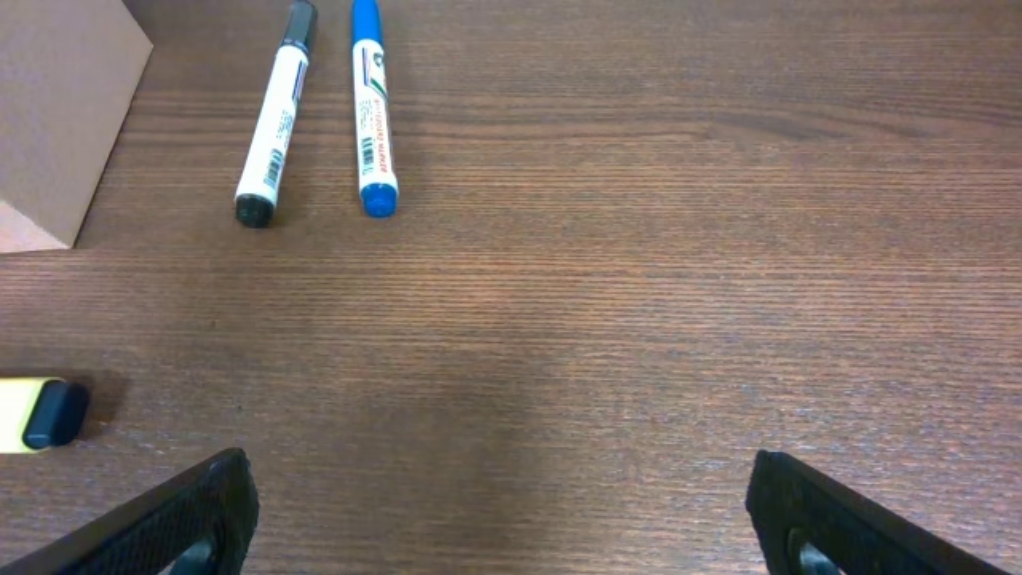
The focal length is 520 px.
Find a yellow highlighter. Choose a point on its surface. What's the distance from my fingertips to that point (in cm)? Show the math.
Where the fingertips would meet: pixel (505, 475), depth ≈ 9.5 cm
Yellow highlighter: pixel (32, 414), depth ≈ 17.3 cm
Forward = object depth − fingertip depth = 17.3 − 9.5 = 7.8 cm
Right of the fingertips ≈ -16.0 cm
Down from the fingertips ≈ 0.9 cm
Total distance = √(forward² + right² + down²) = √(7.8² + (-16.0)² + 0.9²) = 17.8 cm
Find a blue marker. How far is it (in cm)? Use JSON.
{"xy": [372, 111], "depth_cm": 23.0}
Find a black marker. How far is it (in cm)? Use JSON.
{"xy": [273, 117], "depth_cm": 23.4}
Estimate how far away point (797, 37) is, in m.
0.267
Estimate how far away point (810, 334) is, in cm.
19.0
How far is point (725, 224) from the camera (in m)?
0.214
